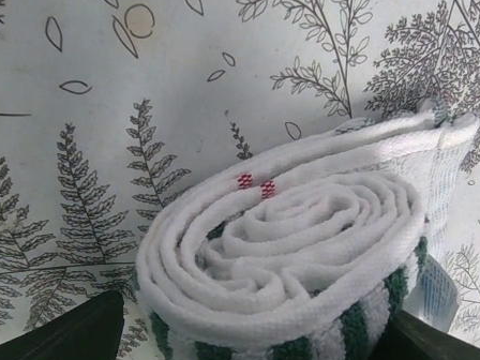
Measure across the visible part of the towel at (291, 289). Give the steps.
Physical size ≈ 6.6 cm
Edges: (138, 253), (390, 313)
Size in pixels = √((390 - 138)² + (313 - 253)²) = 259 px
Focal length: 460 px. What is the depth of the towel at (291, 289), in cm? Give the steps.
Distance = focal length × physical size / size in pixels = 460 × 6.6 / 259 = 11.7 cm
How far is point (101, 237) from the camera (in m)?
0.134
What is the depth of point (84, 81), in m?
0.108
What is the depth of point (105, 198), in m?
0.128
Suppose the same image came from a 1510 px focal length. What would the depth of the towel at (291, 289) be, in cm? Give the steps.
Distance = focal length × physical size / size in pixels = 1510 × 6.6 / 259 = 38.5 cm
